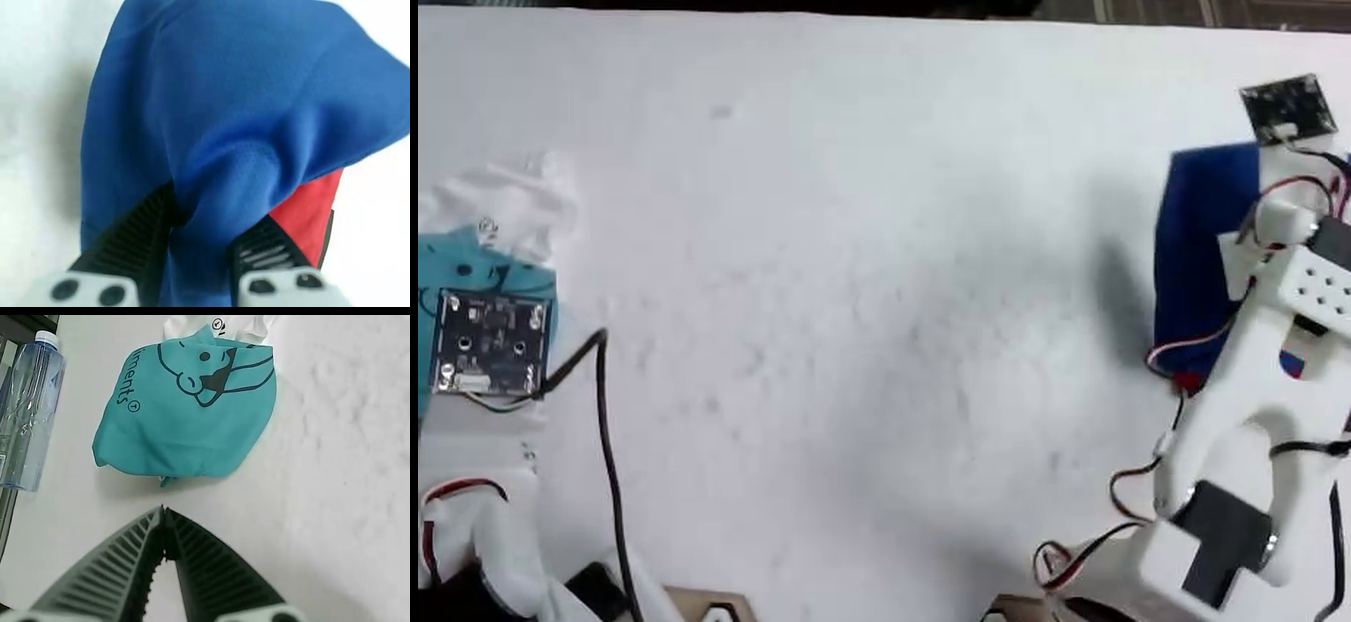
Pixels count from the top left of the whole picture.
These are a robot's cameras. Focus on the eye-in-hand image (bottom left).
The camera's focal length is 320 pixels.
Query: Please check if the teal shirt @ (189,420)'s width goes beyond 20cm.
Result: no
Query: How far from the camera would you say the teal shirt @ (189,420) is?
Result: roughly 29.4cm
